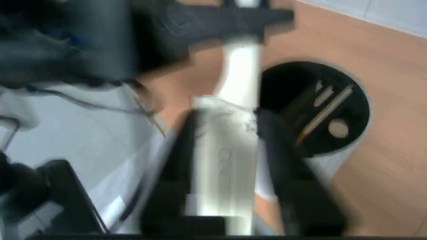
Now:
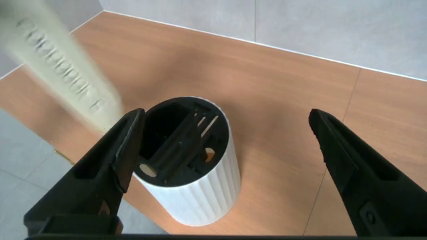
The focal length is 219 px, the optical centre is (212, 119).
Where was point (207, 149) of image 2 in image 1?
[335, 124]
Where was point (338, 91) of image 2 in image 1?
out of view
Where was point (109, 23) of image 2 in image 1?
out of view
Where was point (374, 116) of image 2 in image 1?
out of view
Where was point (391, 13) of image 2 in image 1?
out of view
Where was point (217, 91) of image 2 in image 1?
hidden
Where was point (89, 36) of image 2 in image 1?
out of view
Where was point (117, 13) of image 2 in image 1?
out of view
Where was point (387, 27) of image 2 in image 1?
out of view
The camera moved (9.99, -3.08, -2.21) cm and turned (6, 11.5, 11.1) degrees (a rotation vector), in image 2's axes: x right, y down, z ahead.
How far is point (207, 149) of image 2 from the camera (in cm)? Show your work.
In image 1: (335, 124)
Lens distortion: small
With the camera's turn undone = (335, 124) rotated by (-6, -11.5, -11.1) degrees = (284, 128)
Shift in x = 284 − 207 = 77 px
Pixels from centre = 284 − 212 = 72 px
Depth = (focal length × move right − pixels from centre × move ahead) ÷ shift = (219 × 9.99 − 72 × (-2.21)) ÷ 77 = (2187.81 − (-159.12)) ÷ 77 = 2346.93 ÷ 77 = 30.5 cm
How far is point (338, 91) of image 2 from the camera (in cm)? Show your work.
In image 1: out of view, so can't triangulate
Depth by eye ≈ 55.0 cm
